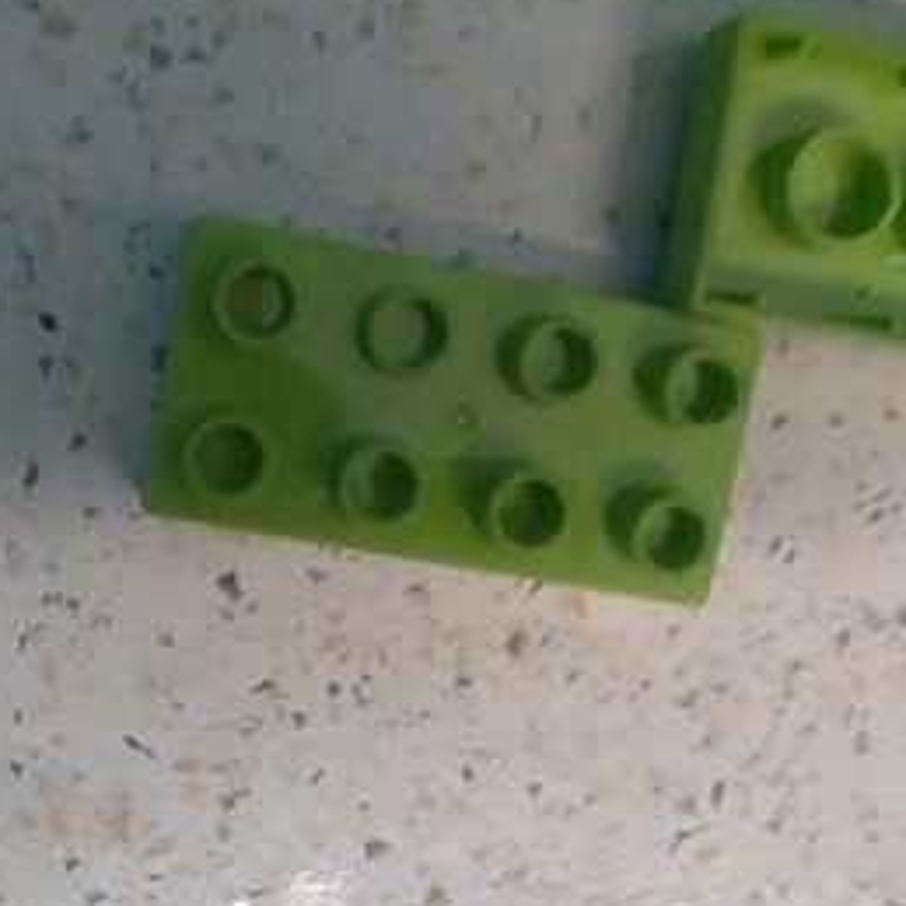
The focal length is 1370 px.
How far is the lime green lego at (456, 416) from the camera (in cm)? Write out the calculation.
True size: about 6.2 cm
Edge pixels: (170, 362), (734, 469)
Apparent size = sqrt((734 - 170)^2 + (469 - 362)^2) = 574 px
Distance = focal length * true size / apparent size = 1370 * 6.2 / 574 = 14.8 cm
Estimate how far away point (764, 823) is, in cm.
16.5
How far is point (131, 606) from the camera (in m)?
0.151
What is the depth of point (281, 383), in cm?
14.1
